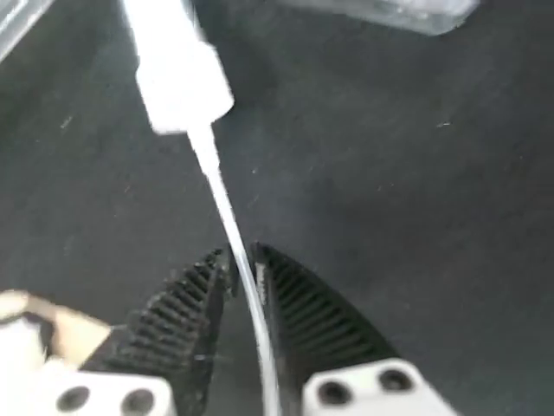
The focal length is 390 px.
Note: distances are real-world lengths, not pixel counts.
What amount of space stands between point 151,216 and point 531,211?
0.155 metres

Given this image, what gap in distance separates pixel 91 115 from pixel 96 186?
0.029 meters

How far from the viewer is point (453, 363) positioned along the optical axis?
0.193 m

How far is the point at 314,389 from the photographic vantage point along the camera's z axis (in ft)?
0.250

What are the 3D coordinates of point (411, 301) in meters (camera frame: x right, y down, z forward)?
(0.063, 0.044, 0.178)

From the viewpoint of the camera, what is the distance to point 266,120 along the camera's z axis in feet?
0.471

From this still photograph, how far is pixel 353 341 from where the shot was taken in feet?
0.297

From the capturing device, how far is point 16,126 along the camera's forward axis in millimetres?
145

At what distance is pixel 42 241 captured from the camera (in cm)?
16.8

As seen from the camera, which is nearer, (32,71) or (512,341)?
(32,71)

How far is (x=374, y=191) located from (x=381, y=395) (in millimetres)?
93

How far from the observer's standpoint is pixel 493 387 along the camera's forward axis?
200 mm

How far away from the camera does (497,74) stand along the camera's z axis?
0.449 ft

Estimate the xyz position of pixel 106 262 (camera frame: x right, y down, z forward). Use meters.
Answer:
(-0.072, 0.026, 0.173)

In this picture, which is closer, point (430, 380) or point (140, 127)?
point (140, 127)

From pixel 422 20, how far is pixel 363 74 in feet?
0.079

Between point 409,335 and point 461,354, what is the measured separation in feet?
0.095

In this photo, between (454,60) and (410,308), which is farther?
(410,308)

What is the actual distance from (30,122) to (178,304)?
0.094m

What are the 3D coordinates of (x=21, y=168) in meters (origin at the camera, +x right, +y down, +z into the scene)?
(-0.097, -0.013, 0.152)

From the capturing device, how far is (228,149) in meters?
0.149
